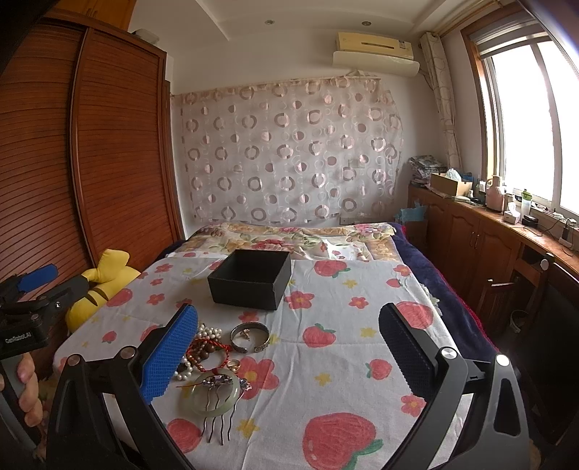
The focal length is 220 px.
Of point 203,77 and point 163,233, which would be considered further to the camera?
point 203,77

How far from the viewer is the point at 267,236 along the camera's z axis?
4.860ft

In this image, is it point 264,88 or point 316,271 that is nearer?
point 316,271

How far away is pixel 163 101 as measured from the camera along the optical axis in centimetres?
107.9

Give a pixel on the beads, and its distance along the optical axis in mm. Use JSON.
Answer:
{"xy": [208, 331], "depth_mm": 295}

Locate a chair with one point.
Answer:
(496, 297)

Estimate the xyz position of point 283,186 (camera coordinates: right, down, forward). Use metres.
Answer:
(-0.051, -0.572, 2.177)

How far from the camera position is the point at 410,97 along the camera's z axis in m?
1.69

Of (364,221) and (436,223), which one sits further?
(364,221)

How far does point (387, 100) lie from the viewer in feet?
5.68

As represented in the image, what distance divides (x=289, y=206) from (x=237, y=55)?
1.78 m

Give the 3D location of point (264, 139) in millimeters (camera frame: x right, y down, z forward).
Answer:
(-234, -1025, 2006)

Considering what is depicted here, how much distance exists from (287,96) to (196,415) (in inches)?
91.17

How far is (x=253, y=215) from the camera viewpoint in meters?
2.31

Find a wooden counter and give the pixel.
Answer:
(489, 235)

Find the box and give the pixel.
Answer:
(250, 282)

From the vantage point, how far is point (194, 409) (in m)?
0.19

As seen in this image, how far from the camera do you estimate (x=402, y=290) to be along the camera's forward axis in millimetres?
398

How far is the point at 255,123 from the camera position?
1947 mm

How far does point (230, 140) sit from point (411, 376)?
7.639 ft

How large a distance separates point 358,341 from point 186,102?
2582 millimetres
